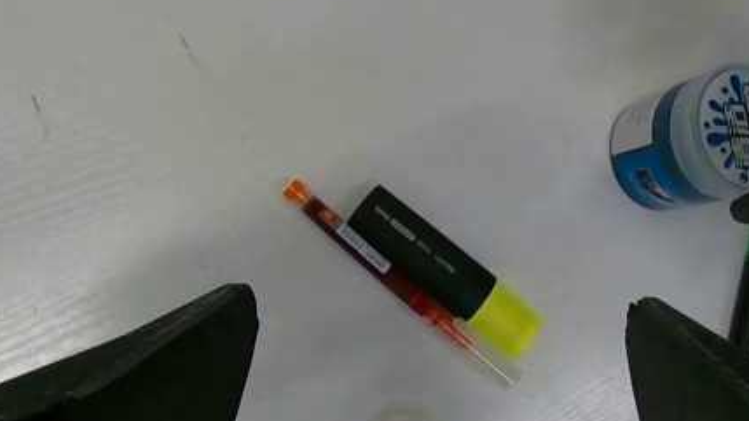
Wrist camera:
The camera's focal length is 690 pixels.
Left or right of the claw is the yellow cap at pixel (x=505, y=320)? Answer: Right.
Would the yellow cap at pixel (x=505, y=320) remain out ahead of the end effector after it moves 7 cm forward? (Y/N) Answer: Y.
